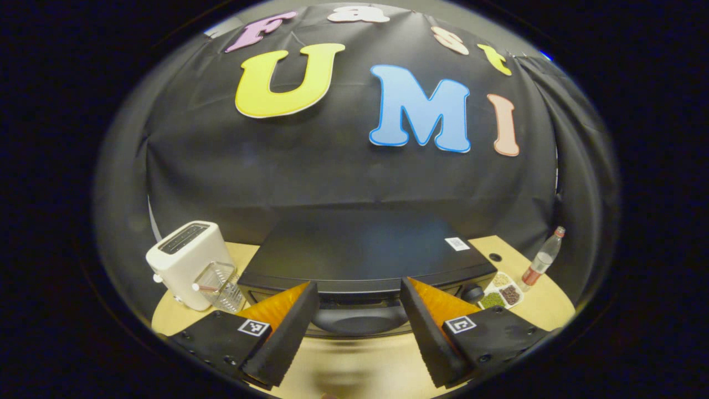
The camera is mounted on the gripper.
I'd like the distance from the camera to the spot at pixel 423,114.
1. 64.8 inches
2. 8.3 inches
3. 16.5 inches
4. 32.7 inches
3.
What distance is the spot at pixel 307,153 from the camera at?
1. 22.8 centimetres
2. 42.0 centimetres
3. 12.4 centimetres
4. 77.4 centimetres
2.
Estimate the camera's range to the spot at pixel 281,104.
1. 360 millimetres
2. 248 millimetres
1.
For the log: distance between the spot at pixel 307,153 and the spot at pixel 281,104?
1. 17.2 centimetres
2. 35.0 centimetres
1.
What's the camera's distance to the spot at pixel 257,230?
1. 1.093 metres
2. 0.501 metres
2.
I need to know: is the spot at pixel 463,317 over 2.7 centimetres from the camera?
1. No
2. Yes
2.
